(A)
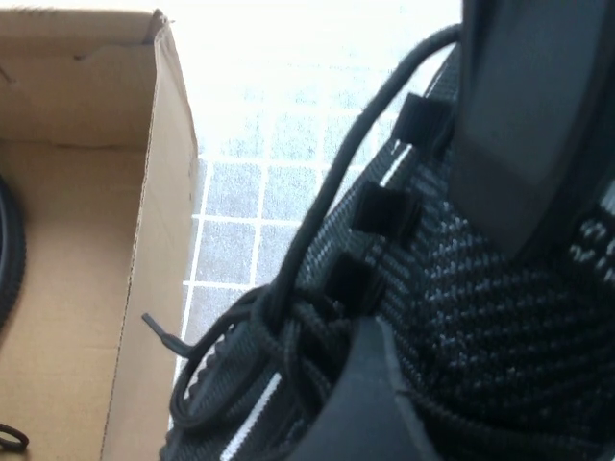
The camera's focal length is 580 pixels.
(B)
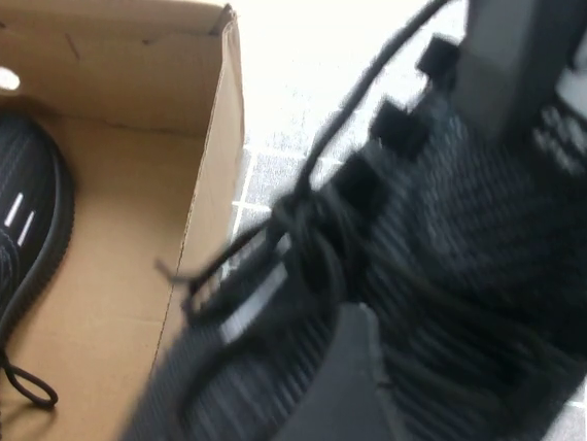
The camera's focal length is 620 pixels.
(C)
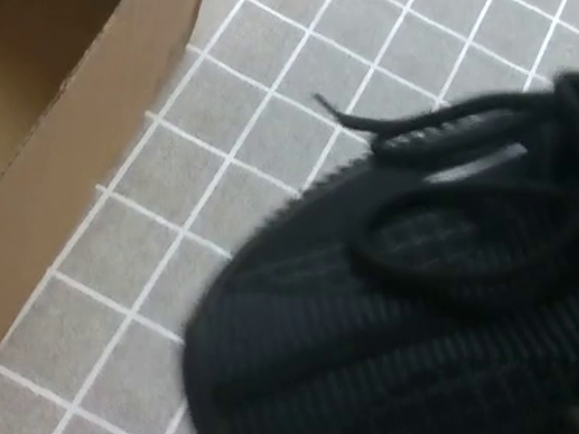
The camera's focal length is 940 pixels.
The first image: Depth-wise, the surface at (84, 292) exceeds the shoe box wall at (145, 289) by 9.9 cm.
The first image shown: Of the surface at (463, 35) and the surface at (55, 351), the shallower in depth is the surface at (463, 35).
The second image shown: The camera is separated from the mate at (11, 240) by 35.4 cm.
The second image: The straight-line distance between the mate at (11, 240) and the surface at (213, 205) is 11.5 cm.
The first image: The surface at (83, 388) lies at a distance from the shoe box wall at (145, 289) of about 11.5 cm.
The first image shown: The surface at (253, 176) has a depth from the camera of 40.9 cm.
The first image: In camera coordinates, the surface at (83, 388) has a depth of 34.1 cm.
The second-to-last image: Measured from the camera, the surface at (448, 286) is 13.1 cm away.
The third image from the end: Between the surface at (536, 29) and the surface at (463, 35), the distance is 1.5 cm.
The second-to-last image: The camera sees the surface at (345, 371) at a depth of 8.5 cm.
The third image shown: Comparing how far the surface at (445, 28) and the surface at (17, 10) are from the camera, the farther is the surface at (445, 28).
